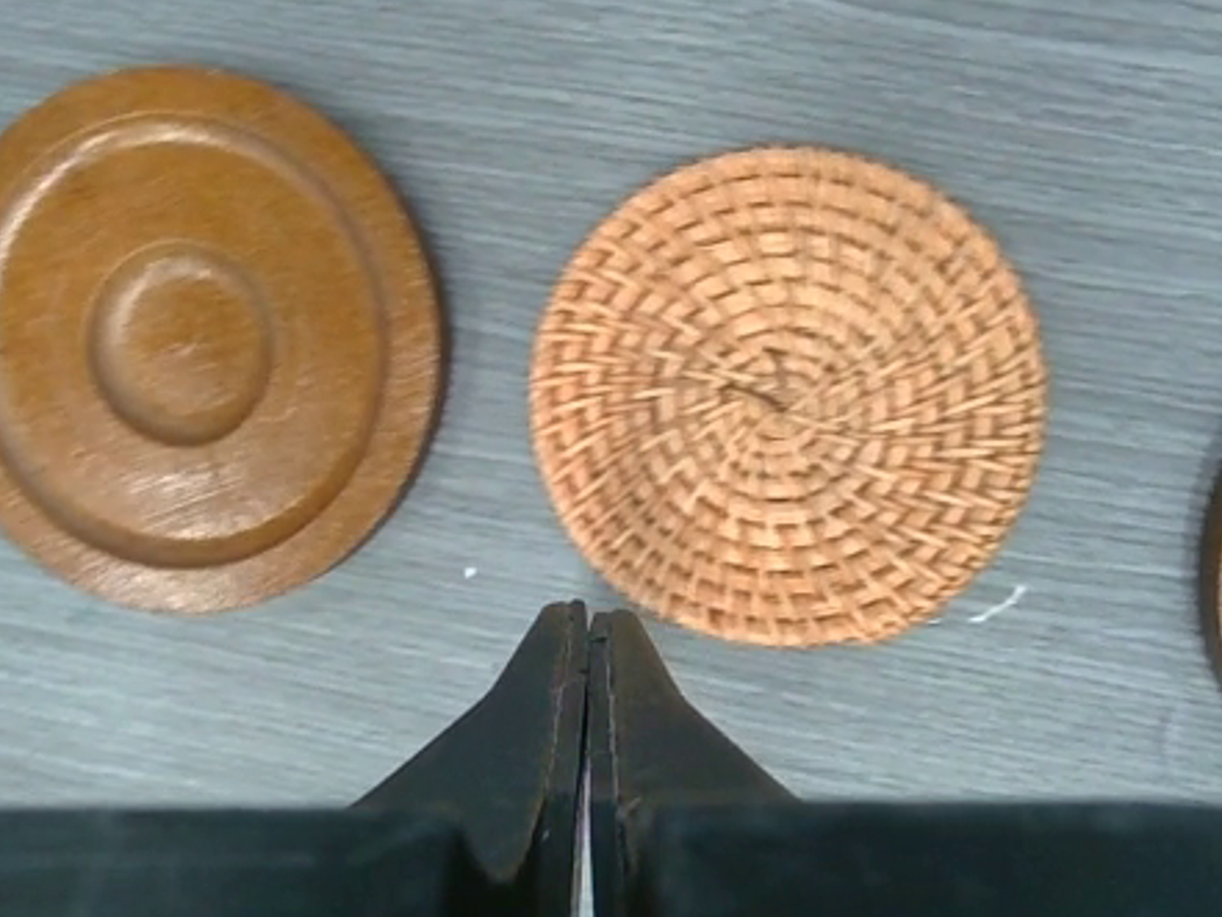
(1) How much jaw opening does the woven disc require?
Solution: Best guess: 0.099 m.
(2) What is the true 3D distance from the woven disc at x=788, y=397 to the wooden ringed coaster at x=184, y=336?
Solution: Estimated: 0.123 m.
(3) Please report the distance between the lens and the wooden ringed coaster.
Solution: Around 0.223 m.
